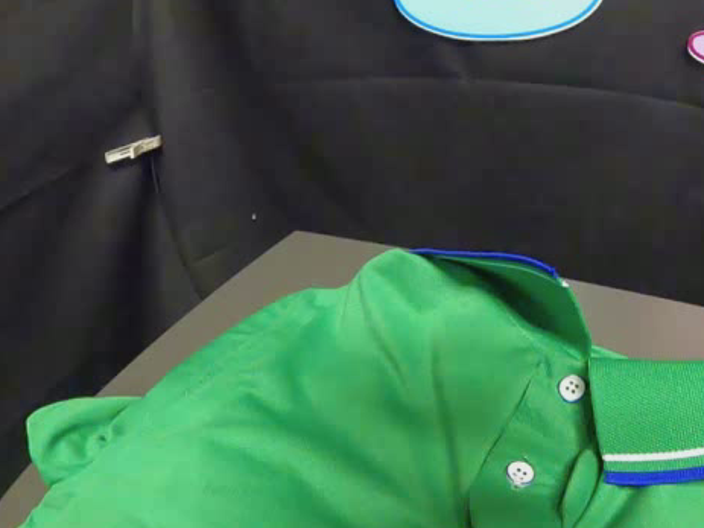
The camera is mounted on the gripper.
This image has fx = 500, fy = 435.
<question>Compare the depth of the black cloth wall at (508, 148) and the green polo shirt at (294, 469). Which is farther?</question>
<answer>the black cloth wall</answer>
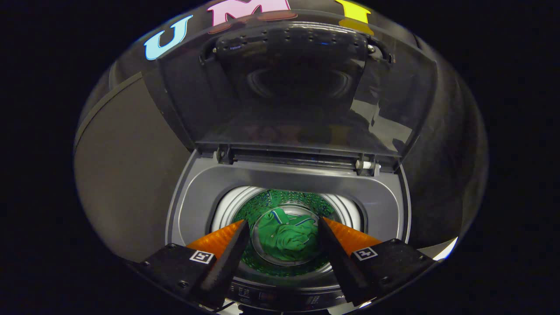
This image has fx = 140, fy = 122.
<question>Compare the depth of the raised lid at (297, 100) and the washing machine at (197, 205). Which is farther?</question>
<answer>the washing machine</answer>
